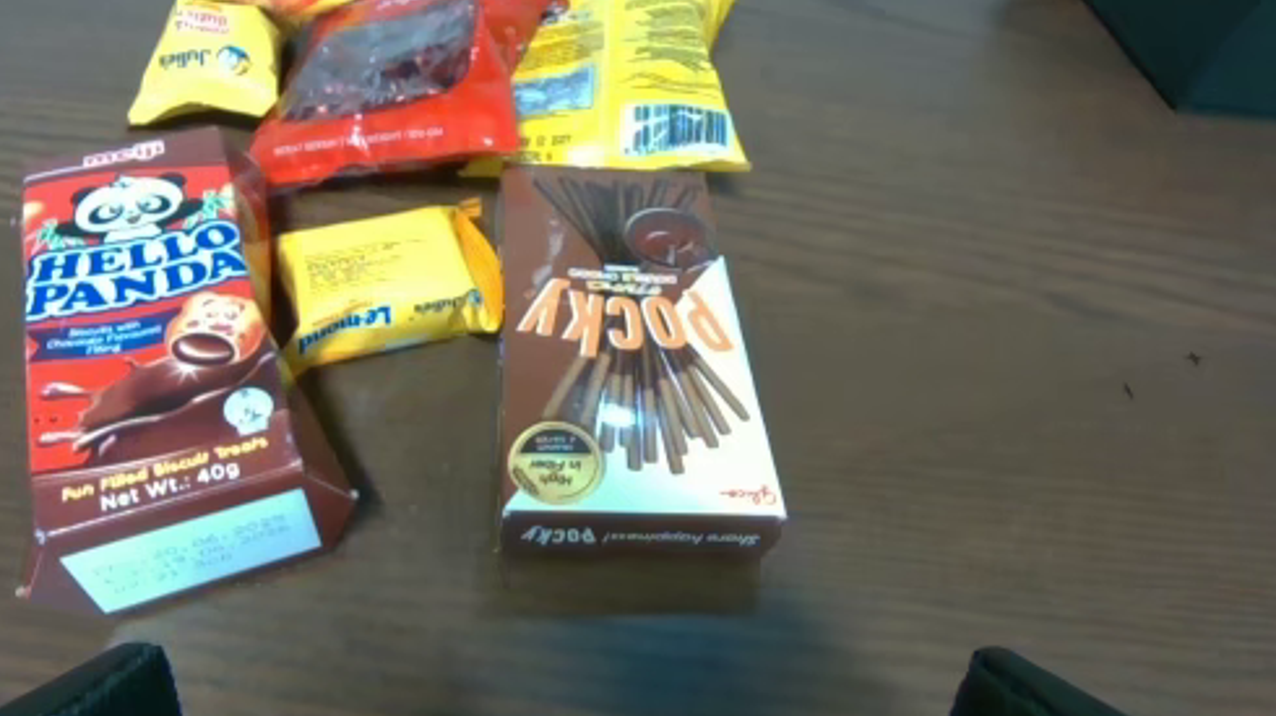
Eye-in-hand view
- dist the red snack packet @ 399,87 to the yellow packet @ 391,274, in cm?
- 9.1 centimetres
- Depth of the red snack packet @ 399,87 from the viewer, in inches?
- 12.4 inches
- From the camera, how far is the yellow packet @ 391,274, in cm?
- 26.6 centimetres
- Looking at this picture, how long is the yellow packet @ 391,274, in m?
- 0.064 metres
